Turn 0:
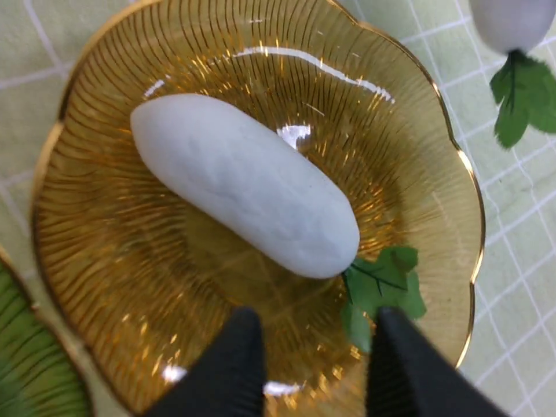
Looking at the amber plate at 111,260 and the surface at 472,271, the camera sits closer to the amber plate at 111,260.
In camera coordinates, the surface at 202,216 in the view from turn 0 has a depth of 10.8 inches.
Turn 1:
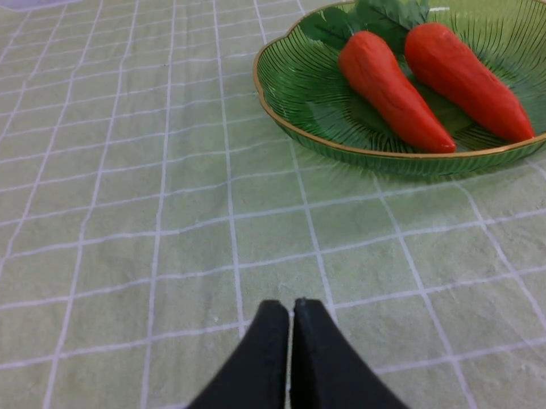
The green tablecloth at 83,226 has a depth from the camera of 13.5 inches.
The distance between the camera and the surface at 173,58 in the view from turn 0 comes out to 9.6 inches.
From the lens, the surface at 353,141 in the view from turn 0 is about 12.6 inches away.
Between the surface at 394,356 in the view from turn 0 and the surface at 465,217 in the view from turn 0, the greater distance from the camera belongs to the surface at 465,217 in the view from turn 0.
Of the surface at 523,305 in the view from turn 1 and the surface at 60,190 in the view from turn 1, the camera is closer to the surface at 523,305 in the view from turn 1.
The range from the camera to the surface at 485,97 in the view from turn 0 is 15.8 inches.
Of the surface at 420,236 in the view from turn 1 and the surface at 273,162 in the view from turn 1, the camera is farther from the surface at 273,162 in the view from turn 1.
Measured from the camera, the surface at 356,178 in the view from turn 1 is 13.5 inches away.
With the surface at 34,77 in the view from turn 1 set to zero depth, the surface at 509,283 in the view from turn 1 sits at -10.4 inches.
